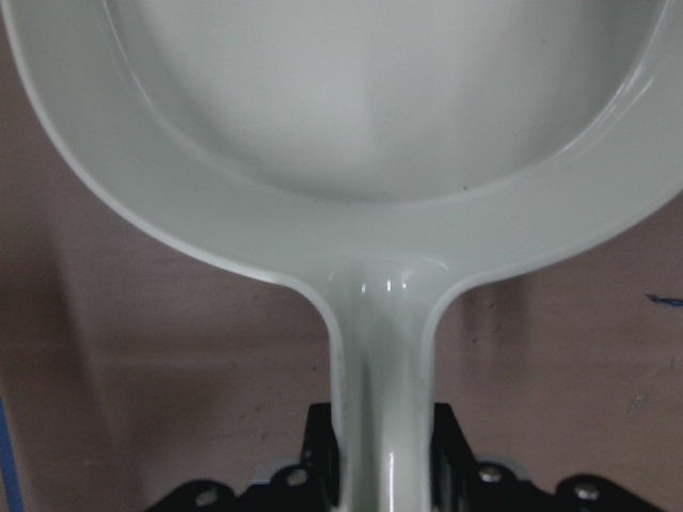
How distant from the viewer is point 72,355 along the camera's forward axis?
28.5 cm

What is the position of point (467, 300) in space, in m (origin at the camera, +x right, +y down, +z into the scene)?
(0.066, 0.024, 0.264)

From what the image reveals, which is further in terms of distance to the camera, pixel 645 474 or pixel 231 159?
pixel 645 474

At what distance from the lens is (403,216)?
0.201 meters

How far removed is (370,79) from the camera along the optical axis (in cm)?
19.9

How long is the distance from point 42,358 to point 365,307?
22.5 cm

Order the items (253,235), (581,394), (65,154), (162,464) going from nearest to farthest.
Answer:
(65,154) < (253,235) < (581,394) < (162,464)

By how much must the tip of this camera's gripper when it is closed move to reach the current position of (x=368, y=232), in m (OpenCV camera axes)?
(-0.002, -0.067, 0.030)

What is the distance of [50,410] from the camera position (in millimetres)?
295

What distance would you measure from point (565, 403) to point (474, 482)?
0.630 feet

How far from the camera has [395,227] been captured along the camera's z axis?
0.193 m

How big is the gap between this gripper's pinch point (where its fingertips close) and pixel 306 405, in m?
0.131

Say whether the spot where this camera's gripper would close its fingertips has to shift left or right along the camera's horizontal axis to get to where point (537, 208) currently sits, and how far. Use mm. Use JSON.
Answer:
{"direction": "right", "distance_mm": 59}

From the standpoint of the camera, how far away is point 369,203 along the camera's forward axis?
0.210 meters

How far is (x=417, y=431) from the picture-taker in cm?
15.0

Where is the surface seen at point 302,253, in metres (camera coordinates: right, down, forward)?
(-0.015, -0.001, 0.175)

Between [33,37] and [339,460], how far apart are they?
0.158 meters

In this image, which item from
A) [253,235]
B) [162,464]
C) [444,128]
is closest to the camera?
[253,235]

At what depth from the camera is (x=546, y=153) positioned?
0.198m

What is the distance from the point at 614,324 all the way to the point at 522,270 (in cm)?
14.0

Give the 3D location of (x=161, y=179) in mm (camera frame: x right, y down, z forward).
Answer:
(-64, -27, 176)

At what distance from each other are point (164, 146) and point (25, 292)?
154 mm

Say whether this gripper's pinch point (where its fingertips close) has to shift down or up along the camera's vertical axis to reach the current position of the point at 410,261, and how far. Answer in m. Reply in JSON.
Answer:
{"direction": "up", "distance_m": 0.056}

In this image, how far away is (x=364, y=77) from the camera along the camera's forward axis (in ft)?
0.652

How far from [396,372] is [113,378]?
0.666 ft

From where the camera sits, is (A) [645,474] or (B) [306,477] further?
(A) [645,474]
